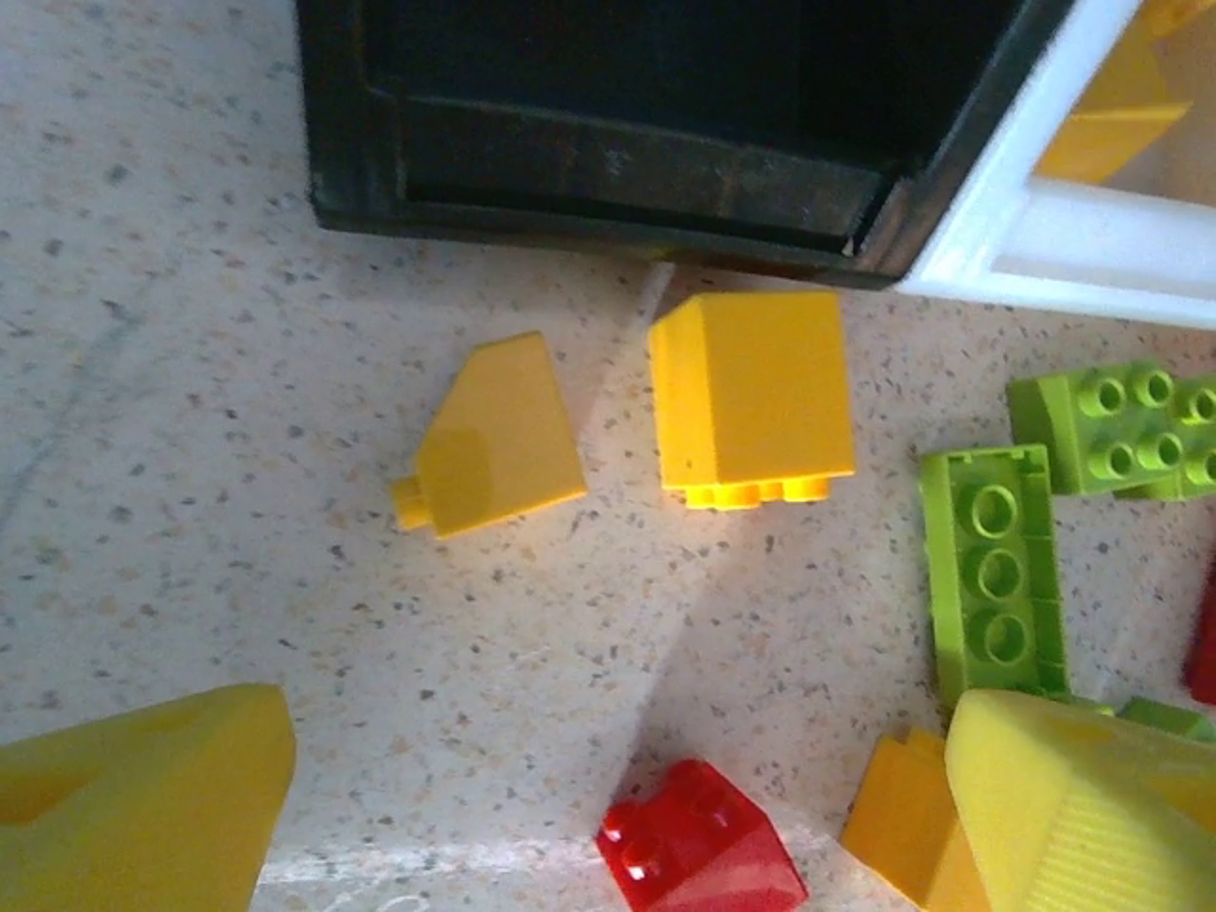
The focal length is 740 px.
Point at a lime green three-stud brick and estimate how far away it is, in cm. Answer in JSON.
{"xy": [994, 570], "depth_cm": 18.7}
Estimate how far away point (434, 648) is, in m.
0.158
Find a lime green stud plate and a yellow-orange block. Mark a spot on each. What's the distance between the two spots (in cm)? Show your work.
Lime green stud plate: pixel (1121, 422), depth: about 18.6 cm
Yellow-orange block: pixel (751, 396), depth: about 14.6 cm
Gap in the image plane: about 10.2 cm
Depth gap = 18.6 - 14.6 = 4.0 cm
Distance = sqrt(gap in the image plane^2 + depth gap^2) = sqrt(10.2^2 + 4.0^2) = 11.0 cm
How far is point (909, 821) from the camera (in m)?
0.165
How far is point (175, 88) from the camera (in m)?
0.150
